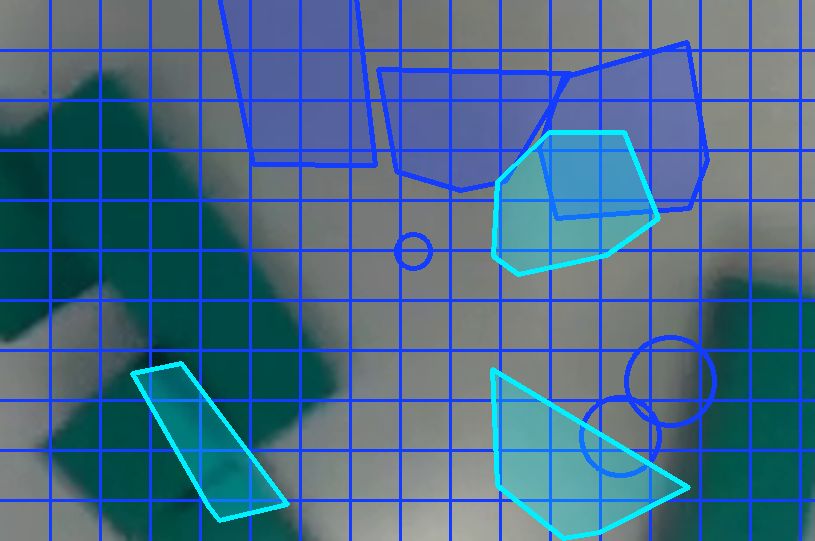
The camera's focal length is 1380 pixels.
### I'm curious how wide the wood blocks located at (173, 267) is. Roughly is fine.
Approximately 1 inch.

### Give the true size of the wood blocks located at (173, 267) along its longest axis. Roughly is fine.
close to 3 inches

